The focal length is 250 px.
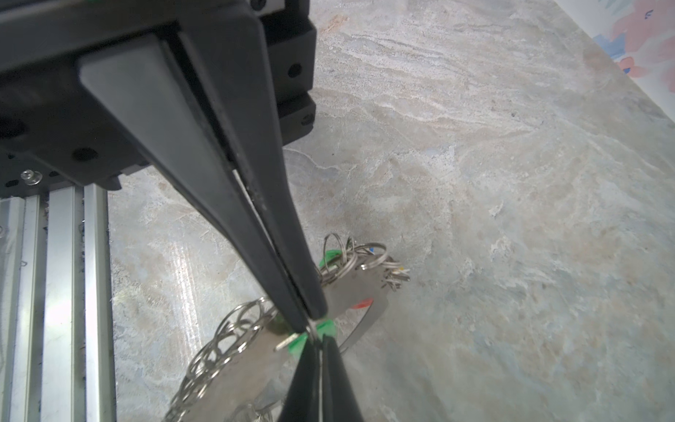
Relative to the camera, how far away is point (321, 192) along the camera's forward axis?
258 millimetres

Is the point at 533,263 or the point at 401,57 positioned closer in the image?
the point at 533,263

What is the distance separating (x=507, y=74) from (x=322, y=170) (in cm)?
30.7

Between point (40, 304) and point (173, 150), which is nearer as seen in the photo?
point (173, 150)

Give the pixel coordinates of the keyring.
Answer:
(246,369)

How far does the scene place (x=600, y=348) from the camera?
9.57 inches

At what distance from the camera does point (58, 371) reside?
17.4 cm

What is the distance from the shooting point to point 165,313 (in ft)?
0.650

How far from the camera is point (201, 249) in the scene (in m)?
0.220

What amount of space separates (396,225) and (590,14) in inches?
20.05

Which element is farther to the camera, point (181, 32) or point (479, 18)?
point (479, 18)

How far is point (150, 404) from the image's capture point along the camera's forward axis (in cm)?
17.6

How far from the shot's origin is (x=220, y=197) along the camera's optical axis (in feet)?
0.193

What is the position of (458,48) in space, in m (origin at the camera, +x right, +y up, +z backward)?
(0.174, 0.223, -0.372)

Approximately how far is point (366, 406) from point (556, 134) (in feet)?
1.220

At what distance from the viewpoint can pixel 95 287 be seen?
7.80 inches

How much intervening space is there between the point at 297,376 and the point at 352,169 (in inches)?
8.71

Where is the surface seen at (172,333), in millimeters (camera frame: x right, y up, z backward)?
(-136, -94, -194)
